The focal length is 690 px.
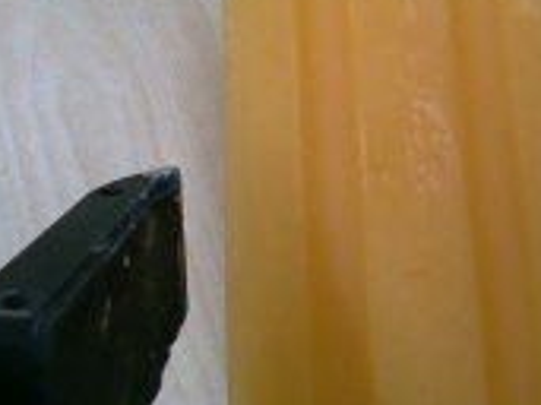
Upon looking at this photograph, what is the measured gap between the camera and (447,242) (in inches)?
4.97

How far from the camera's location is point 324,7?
137 mm

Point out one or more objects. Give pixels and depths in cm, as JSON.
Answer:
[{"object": "grooved slab", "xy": [422, 204], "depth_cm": 12.8}]

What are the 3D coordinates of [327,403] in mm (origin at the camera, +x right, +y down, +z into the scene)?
(11, 36, 125)

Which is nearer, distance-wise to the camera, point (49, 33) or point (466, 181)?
point (466, 181)

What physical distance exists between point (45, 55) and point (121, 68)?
0.02 m

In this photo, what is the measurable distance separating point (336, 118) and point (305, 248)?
26 millimetres

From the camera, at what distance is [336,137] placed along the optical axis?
0.13 metres

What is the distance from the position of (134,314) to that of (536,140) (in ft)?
0.28

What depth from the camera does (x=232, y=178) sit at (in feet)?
0.44

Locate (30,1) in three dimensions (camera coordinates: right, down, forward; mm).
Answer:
(-59, -50, 178)

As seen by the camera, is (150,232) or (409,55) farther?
(409,55)

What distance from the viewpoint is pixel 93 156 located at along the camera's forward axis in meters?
0.17

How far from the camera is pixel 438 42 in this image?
0.434ft

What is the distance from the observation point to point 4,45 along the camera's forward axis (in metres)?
0.18

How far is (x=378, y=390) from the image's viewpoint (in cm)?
12.4

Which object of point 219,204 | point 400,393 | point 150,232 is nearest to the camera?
point 150,232

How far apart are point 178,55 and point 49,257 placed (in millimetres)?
105
